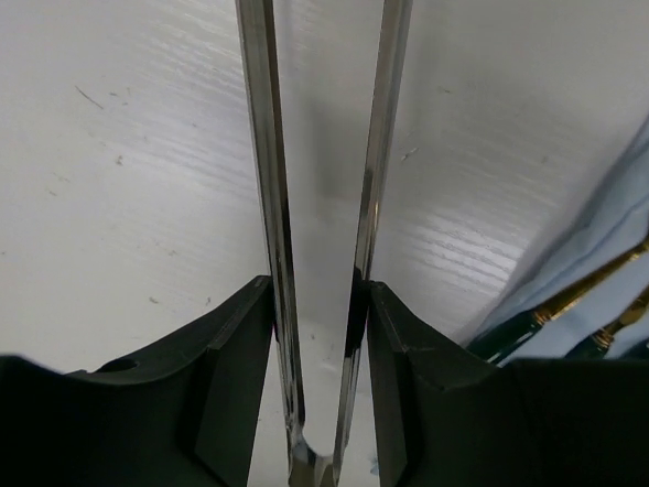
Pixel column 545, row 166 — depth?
156mm

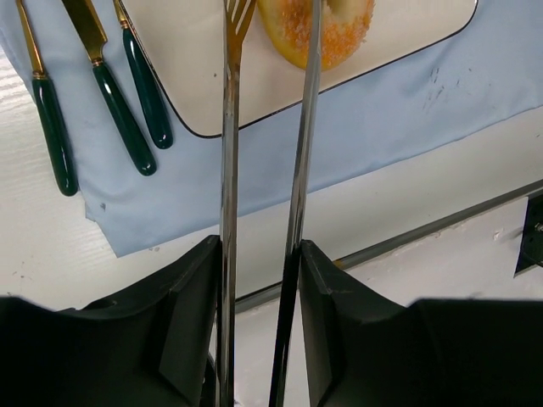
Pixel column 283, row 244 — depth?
324mm

